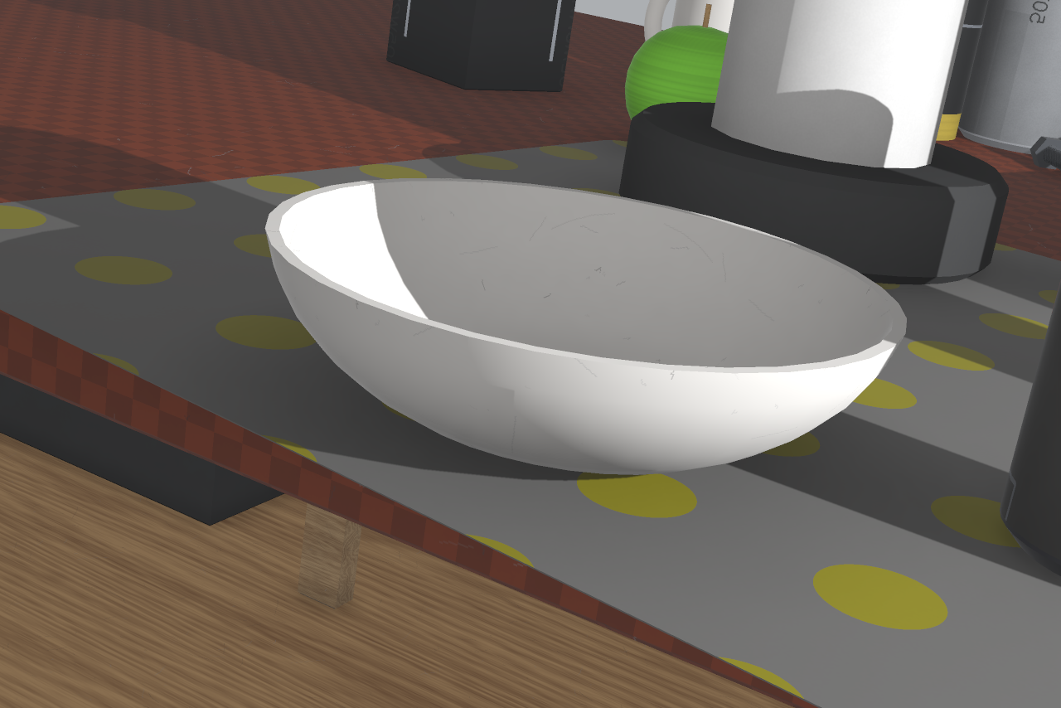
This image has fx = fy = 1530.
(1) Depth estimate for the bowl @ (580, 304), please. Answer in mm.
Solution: 402
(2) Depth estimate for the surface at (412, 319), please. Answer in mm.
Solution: 284
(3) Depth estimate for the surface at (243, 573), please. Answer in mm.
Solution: 1943
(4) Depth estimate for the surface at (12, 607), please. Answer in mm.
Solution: 1782
